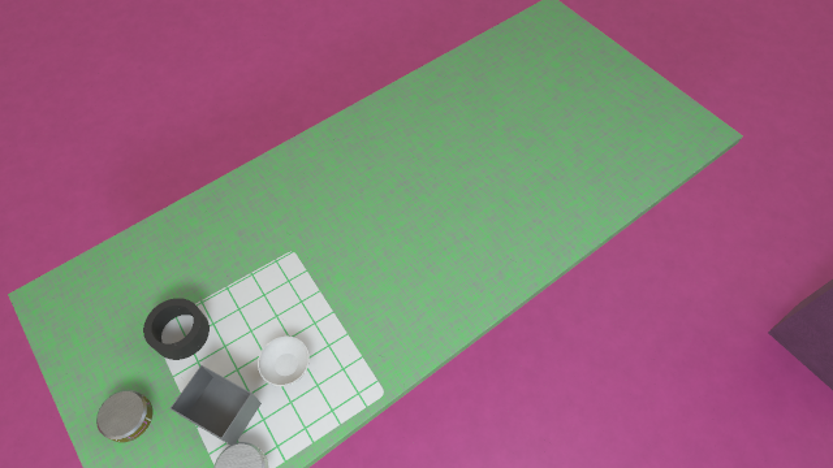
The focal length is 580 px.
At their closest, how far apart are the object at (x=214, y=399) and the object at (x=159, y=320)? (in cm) 6.0 cm
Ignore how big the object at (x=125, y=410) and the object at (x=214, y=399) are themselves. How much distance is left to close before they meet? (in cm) 5.5 cm
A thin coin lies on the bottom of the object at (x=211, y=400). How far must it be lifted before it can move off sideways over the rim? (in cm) 6.6 cm
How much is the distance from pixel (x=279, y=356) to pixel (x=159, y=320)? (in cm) 23.8 cm
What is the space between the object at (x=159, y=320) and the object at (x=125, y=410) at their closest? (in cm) 7.5 cm
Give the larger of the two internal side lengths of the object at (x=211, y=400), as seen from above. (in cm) 10.5 cm
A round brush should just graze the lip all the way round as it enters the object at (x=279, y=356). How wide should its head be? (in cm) 8.9 cm
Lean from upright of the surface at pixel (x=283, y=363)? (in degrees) 89°
